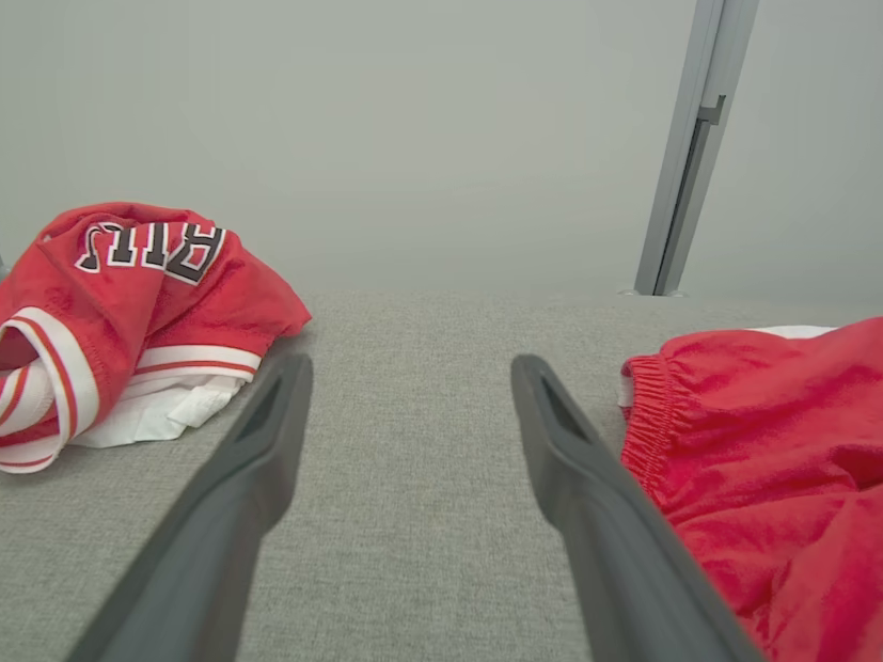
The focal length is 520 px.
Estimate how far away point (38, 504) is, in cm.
23.6
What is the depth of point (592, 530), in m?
0.07
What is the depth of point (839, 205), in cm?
65.7
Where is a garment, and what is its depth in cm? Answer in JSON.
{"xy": [112, 342], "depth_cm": 24.8}
